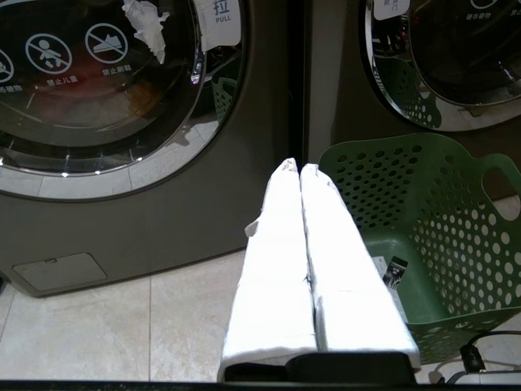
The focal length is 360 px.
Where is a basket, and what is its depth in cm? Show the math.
Position in the image: (462, 234)
Endpoints: (402, 135), (501, 324)
Apparent size = √((501 - 402)² + (324 - 135)²) = 213 px
Physical size ≈ 36.8 cm
Distance from the camera = focal length · physical size / apparent size = 360 · 36.8 / 213 = 62.2 cm
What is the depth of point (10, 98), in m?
0.523
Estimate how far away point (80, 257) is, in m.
0.761
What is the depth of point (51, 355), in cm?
75.8
